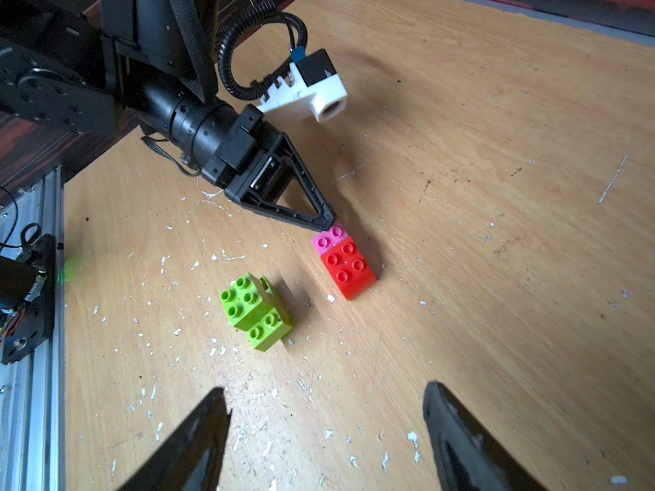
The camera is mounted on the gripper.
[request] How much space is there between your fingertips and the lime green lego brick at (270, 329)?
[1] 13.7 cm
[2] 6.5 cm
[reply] 1
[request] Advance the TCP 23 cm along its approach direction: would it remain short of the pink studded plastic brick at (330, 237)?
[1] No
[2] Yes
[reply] 1
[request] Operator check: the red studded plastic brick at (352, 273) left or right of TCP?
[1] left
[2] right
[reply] 2
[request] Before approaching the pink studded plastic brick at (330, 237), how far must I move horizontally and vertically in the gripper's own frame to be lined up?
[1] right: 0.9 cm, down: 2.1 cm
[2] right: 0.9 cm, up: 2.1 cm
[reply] 1
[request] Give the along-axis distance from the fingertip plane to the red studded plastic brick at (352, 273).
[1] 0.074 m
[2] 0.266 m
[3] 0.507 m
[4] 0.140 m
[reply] 4
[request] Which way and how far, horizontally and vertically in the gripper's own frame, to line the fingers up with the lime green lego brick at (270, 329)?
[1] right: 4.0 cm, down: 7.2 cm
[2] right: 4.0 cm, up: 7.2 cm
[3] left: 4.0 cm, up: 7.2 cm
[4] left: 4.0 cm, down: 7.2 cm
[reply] 4
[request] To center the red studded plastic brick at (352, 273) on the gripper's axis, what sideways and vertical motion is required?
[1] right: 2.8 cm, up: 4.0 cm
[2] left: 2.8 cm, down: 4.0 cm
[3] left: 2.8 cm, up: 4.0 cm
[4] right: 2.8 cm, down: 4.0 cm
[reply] 4
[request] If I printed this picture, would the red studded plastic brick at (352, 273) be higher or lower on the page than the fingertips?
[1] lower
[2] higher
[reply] 2
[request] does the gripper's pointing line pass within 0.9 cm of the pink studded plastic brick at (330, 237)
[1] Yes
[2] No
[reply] 2
